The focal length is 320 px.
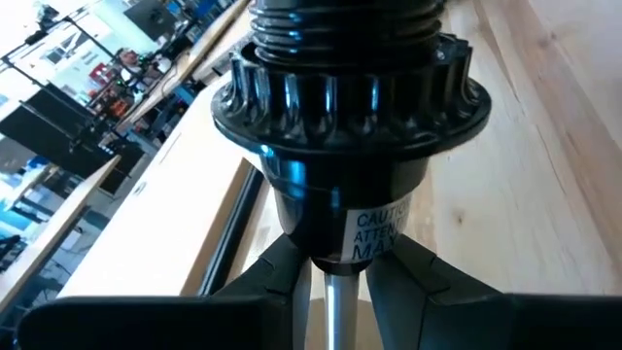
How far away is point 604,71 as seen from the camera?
0.257m

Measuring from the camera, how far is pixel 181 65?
2.867 metres

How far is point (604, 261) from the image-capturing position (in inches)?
7.24

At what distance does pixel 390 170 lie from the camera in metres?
0.061

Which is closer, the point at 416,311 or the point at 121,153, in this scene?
the point at 416,311

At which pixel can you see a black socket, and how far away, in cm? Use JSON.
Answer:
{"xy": [351, 107], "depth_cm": 5.8}

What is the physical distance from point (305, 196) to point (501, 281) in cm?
20.4

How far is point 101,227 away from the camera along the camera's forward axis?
2.208 metres

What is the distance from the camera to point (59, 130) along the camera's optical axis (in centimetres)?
330.6

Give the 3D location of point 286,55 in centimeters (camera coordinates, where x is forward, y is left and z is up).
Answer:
(6.2, 0.5, 2.4)

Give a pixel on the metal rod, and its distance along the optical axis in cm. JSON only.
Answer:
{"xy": [338, 297], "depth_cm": 8.7}

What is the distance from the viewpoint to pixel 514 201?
9.38 inches

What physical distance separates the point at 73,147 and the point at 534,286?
4.170m

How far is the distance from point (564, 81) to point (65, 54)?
4.981 meters

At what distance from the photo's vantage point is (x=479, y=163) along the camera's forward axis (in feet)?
0.911

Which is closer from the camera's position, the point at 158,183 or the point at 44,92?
the point at 158,183

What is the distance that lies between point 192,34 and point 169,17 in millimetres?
352

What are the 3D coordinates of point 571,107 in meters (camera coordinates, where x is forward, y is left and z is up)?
(0.256, -0.213, 0.058)

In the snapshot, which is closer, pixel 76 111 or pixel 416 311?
pixel 416 311
